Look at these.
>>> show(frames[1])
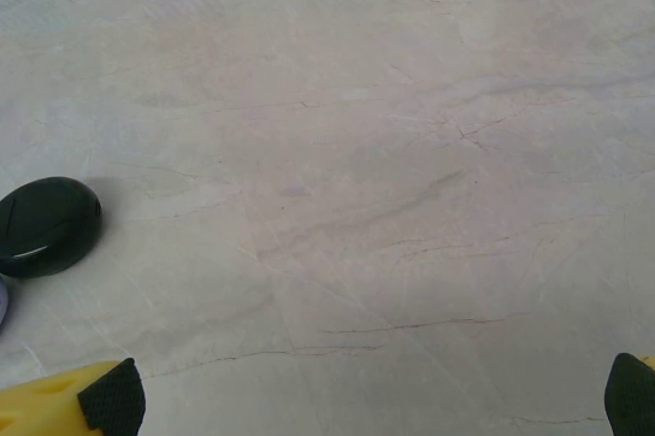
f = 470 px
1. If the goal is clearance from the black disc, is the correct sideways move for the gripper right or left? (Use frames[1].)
Right
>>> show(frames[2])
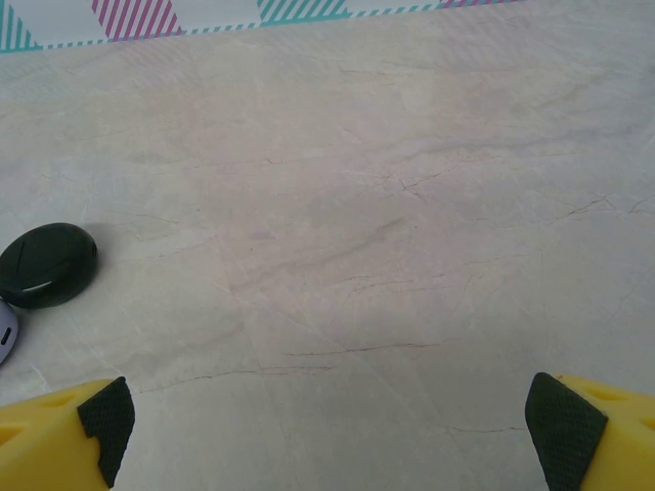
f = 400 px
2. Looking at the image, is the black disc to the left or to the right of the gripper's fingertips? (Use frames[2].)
Left
